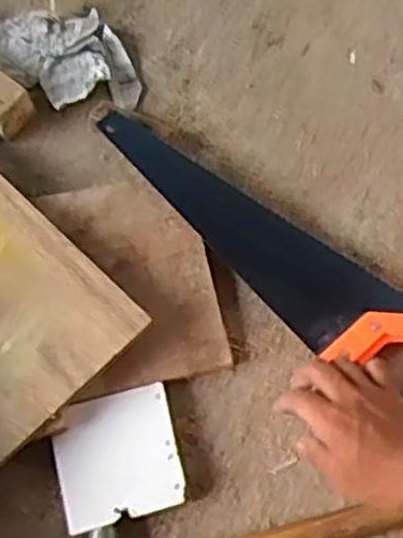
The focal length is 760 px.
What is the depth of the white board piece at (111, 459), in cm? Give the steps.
Edge pixels: (56, 474), (176, 443)
Actual size ≈ 10.1 cm
Size in pixels = √((176 − 56)² + (474 − 443)²) = 124 px
Depth = focal length × actual size ÷ size in pixels = 760 × 10.1 ÷ 124 = 61.9 cm
